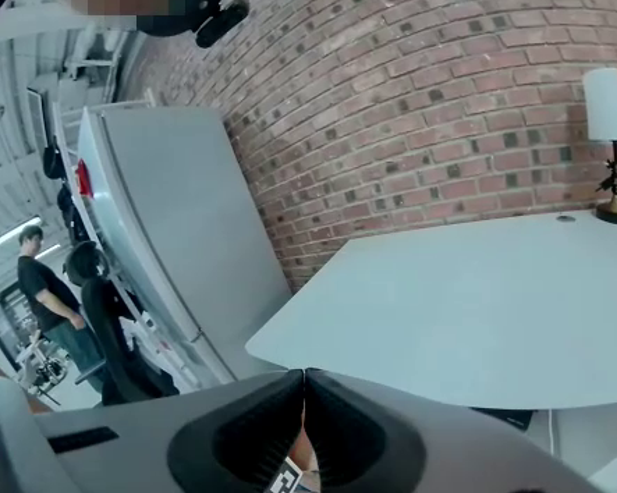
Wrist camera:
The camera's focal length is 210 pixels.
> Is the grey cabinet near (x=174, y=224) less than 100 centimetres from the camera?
Yep
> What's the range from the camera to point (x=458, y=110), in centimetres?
Point (x=458, y=110) appears at a camera distance of 49.0 centimetres.
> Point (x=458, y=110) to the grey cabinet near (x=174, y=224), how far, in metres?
From point (x=458, y=110) to the grey cabinet near (x=174, y=224) it is 0.960 metres.
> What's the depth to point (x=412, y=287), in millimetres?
The distance from the camera to point (x=412, y=287) is 422 millimetres.
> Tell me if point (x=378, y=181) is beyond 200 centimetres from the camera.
Nope
